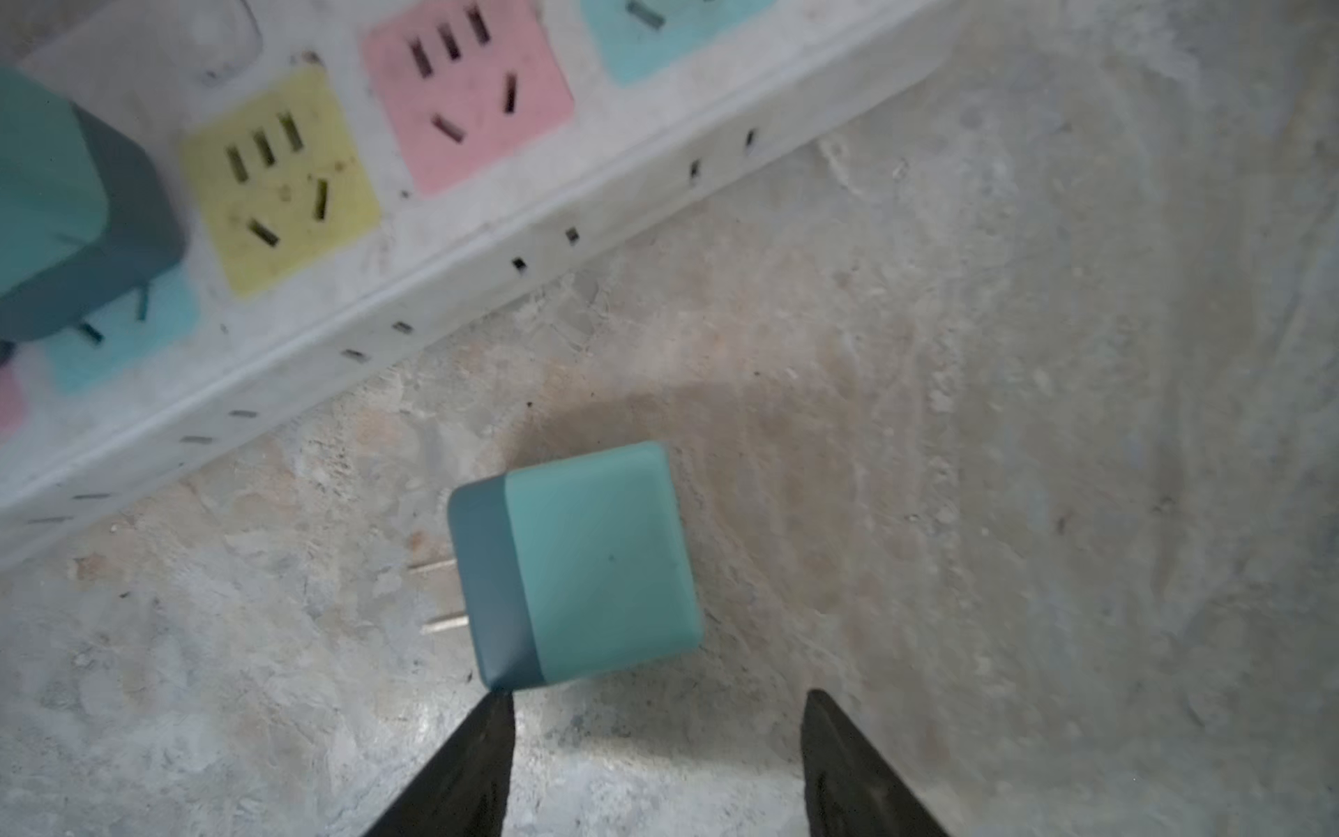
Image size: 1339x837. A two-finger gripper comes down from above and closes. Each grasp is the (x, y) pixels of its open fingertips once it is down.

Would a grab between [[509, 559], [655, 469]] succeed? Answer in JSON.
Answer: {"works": false, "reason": "too_narrow"}

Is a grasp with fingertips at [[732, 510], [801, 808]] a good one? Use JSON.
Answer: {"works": false, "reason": "slips"}

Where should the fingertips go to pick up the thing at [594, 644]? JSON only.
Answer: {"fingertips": [[533, 709], [702, 420]]}

